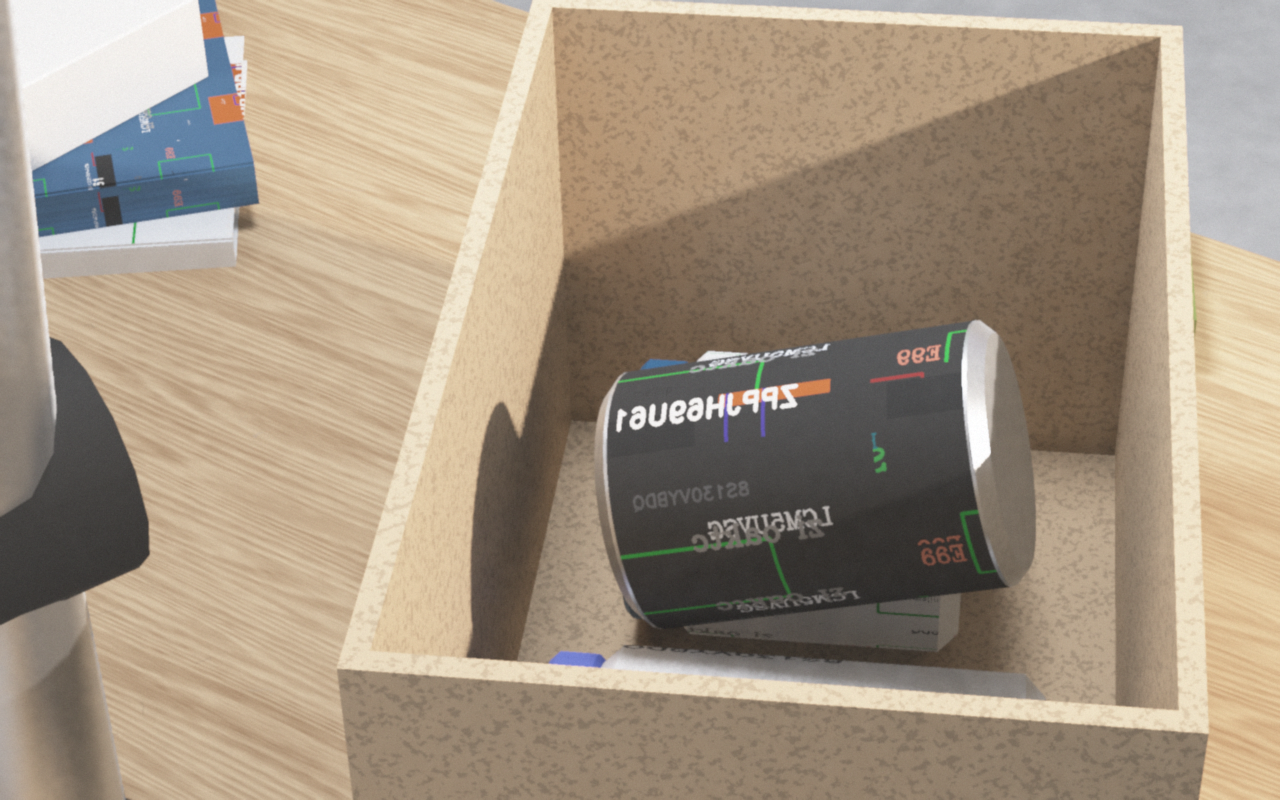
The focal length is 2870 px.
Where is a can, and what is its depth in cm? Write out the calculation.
Pixel: (817, 477)
Edge pixels: (598, 510), (1029, 448)
Span in pixels = √((1029 - 598)² + (510 - 448)²) = 435 px
Physical span ≈ 12.4 cm
Depth = focal length · physical span / span in pixels = 2870 · 12.4 / 435 = 81.8 cm
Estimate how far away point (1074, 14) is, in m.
2.790
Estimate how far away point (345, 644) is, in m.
0.673
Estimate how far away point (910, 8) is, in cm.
280.5
